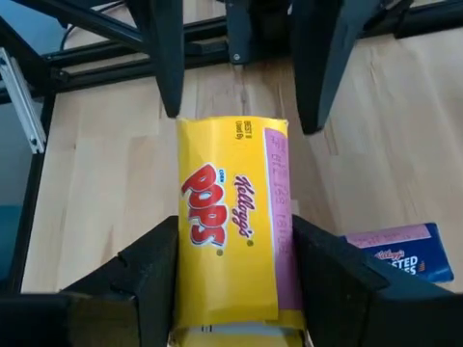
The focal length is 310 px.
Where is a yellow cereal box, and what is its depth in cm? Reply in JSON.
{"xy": [237, 282], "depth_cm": 7.9}
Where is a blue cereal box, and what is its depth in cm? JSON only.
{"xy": [407, 246], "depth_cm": 21.4}
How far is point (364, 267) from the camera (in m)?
0.067
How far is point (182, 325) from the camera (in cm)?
8.2
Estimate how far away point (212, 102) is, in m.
0.447
